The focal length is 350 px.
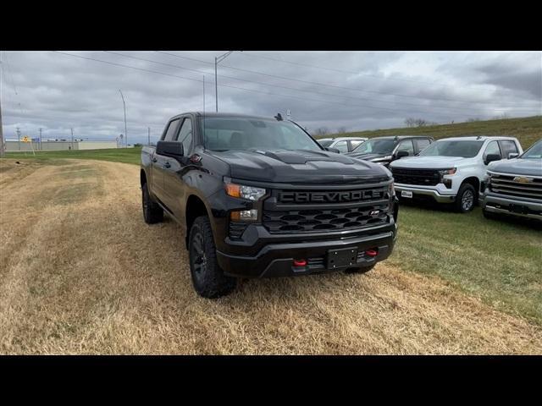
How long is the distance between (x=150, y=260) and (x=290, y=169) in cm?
253

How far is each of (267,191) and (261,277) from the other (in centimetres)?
70

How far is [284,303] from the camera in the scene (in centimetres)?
337

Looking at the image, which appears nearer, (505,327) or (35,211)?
(505,327)

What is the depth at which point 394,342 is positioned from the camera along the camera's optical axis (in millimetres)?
2766

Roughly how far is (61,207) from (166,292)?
5.56 m

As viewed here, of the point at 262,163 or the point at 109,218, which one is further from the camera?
the point at 109,218

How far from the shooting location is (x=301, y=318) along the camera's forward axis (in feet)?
10.2

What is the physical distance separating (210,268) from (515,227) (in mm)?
5990

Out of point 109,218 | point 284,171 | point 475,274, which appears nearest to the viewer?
point 284,171

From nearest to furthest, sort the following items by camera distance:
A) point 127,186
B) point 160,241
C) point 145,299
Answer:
point 145,299 → point 160,241 → point 127,186

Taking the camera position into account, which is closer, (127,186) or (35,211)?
(35,211)

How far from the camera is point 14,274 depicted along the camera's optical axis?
3955mm

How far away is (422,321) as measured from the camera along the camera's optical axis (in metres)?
3.07

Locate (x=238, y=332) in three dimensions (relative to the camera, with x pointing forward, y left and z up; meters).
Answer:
(2.86, 0.27, -1.06)

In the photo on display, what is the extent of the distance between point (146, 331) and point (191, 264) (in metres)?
0.85

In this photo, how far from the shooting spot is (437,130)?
124 feet

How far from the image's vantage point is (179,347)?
2.67 metres

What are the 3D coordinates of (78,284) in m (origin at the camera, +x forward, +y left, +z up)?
(3.73, 2.05, -0.87)

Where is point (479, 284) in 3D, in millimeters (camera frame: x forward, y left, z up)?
(3830, -2281, -893)

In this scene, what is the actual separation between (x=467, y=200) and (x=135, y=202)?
7.67 m

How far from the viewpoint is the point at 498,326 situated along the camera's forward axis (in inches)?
118

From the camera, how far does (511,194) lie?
630 centimetres
